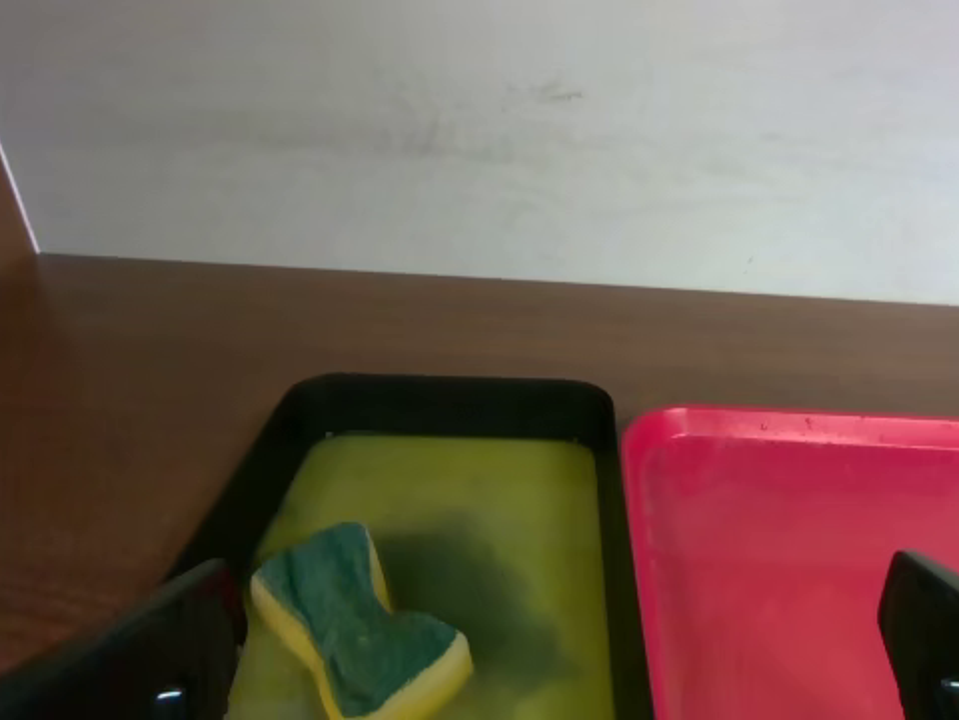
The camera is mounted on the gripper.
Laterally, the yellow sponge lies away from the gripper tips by 67 mm left.
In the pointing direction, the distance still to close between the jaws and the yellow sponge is 97 mm.
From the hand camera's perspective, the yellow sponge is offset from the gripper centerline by 133 mm down.
